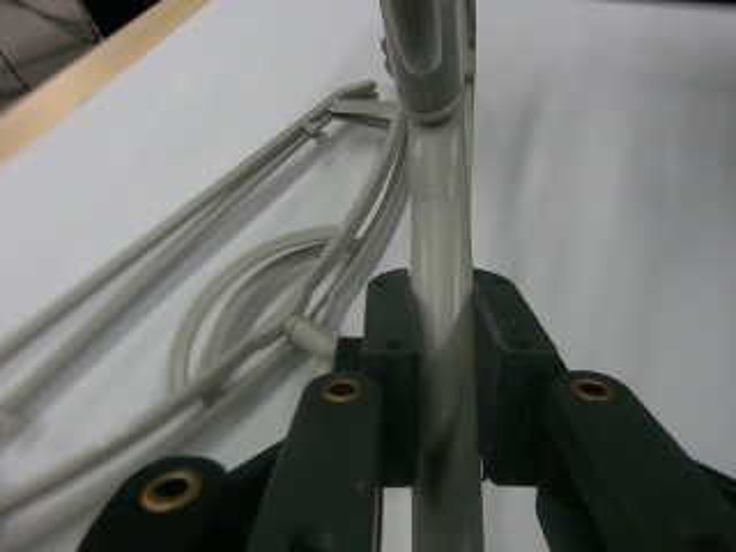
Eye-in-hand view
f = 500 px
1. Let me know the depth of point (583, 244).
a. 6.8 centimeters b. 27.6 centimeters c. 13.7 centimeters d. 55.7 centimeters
b
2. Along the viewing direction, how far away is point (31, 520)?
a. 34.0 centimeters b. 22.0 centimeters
b
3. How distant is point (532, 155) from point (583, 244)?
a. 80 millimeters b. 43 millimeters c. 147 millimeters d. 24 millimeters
a
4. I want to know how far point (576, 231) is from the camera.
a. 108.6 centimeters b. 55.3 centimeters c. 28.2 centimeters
c
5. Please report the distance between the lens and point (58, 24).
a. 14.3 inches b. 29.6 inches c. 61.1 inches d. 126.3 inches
c
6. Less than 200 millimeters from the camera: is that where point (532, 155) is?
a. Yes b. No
b
